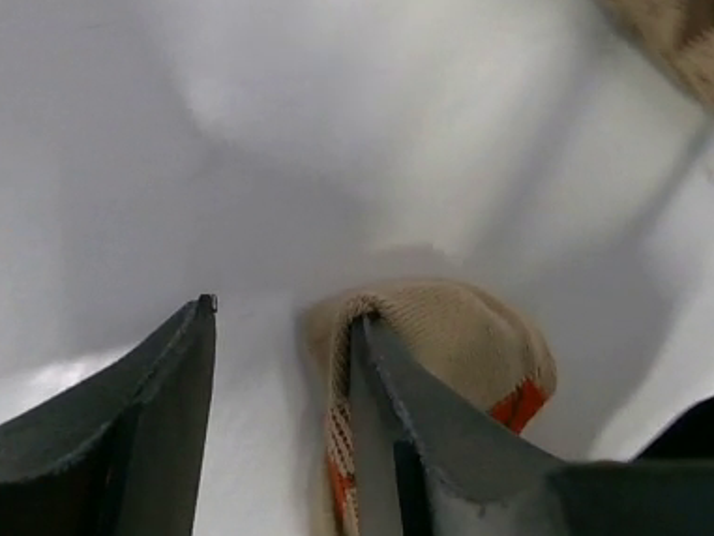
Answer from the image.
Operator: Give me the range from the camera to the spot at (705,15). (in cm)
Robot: 16.7 centimetres
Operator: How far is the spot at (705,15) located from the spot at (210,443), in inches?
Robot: 5.8 inches
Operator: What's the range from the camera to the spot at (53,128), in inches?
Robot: 4.9 inches
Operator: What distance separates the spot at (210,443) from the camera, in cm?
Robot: 16.7 centimetres
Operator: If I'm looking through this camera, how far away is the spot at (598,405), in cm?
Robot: 22.1 centimetres
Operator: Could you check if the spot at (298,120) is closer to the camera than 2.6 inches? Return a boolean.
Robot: false
